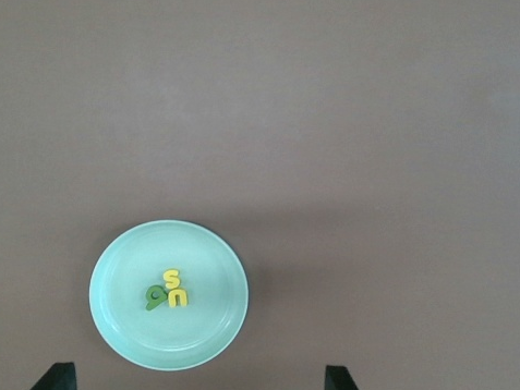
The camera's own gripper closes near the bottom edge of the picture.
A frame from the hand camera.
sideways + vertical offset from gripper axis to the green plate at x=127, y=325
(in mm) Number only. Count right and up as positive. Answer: (-124, -119)
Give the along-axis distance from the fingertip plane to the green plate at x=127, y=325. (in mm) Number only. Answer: 378
